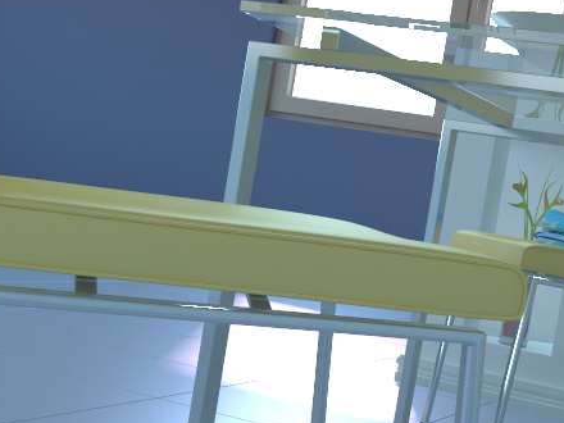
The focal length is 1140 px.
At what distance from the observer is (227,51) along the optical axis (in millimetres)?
5486

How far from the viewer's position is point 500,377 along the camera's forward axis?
253 centimetres

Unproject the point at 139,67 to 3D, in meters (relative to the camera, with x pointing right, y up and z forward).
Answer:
(-0.69, 0.70, 5.71)

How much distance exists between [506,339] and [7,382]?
3.69ft

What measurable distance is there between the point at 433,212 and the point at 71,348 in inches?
38.1

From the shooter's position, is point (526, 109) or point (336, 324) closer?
point (336, 324)

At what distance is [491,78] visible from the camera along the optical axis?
1.11 meters

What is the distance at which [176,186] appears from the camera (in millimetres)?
5578

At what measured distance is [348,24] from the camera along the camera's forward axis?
117cm

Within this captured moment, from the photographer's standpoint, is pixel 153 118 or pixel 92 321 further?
pixel 153 118

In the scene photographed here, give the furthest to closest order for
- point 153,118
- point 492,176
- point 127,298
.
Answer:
point 153,118
point 492,176
point 127,298

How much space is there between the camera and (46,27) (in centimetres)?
598

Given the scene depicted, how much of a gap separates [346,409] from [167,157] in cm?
355

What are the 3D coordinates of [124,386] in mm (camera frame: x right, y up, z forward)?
(-282, -318, 2098)

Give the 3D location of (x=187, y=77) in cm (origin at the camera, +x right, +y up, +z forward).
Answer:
(-45, 64, 558)

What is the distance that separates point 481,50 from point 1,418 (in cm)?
95

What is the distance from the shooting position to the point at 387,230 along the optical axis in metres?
5.06

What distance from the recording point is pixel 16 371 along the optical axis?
2096mm

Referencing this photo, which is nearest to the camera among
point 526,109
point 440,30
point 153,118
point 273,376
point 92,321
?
point 440,30

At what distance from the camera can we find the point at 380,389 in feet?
8.15

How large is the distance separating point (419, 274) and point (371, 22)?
0.44 metres

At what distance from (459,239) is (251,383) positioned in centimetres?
54

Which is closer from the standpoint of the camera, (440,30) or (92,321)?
(440,30)
